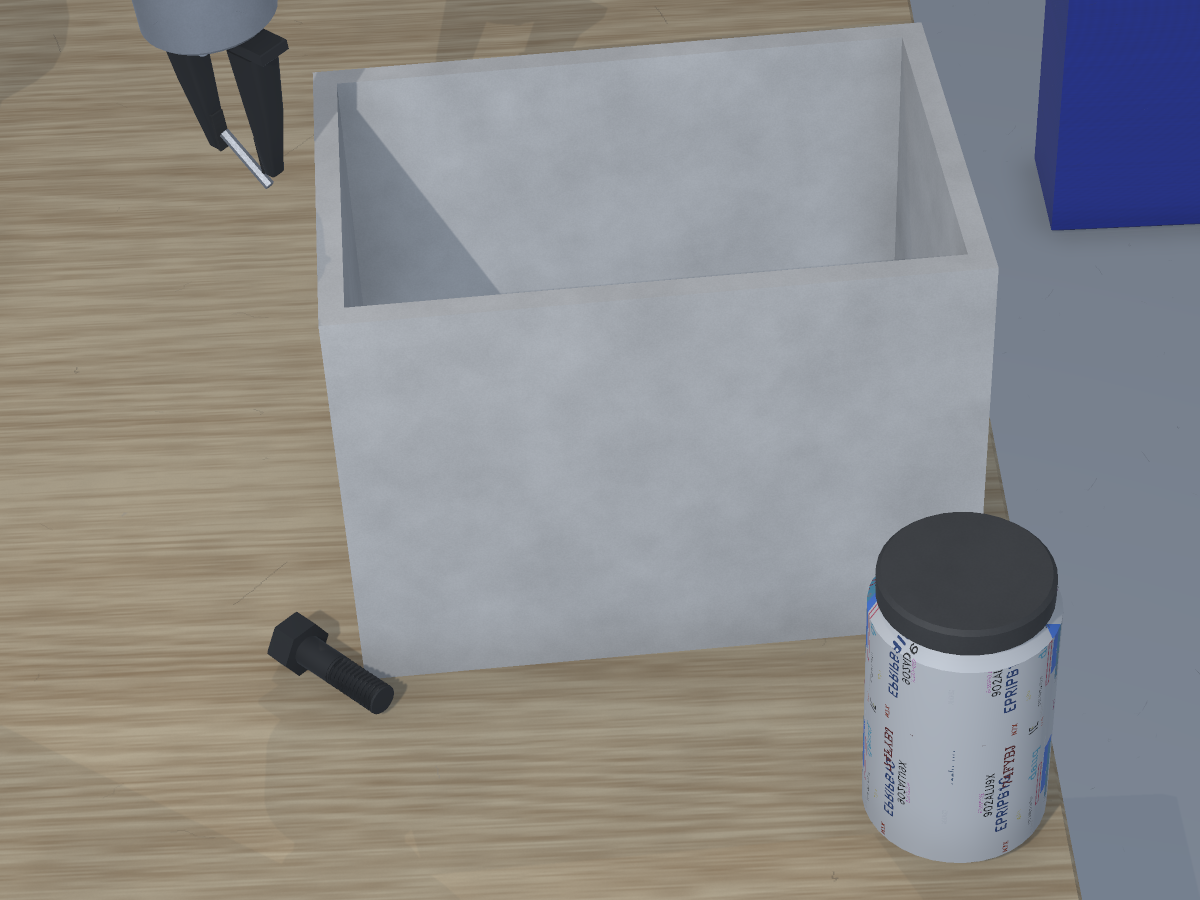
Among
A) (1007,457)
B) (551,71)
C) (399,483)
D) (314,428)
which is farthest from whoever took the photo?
(1007,457)

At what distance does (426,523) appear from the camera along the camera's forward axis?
4.425 feet

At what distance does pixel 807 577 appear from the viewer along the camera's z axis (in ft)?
4.57

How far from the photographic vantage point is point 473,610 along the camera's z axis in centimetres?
138.8

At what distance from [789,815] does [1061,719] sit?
119.7 centimetres

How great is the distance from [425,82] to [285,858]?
14.98 inches

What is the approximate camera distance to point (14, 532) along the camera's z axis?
1503 millimetres

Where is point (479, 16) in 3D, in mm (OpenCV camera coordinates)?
(-77, -277, 1856)

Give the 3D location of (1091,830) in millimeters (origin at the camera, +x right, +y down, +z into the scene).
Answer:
(405, 314, 2394)

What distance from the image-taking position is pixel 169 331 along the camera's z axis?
162.4 centimetres

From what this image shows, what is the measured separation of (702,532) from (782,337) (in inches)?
4.72

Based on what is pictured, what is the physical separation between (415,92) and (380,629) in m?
0.26

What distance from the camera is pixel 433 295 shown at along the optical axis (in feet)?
4.92

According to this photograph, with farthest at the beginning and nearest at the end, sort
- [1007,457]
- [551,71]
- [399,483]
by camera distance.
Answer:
[1007,457] > [551,71] > [399,483]

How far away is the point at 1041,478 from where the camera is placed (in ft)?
8.93

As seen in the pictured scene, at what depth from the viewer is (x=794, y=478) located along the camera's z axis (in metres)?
1.35

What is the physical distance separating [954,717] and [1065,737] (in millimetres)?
1264

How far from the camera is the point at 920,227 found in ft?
4.64

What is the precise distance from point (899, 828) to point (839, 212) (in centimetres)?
34.6

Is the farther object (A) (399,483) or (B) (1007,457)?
(B) (1007,457)

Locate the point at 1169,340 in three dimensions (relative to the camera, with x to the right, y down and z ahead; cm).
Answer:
(56.3, -10.8, 286.9)

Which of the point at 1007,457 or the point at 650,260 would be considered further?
the point at 1007,457
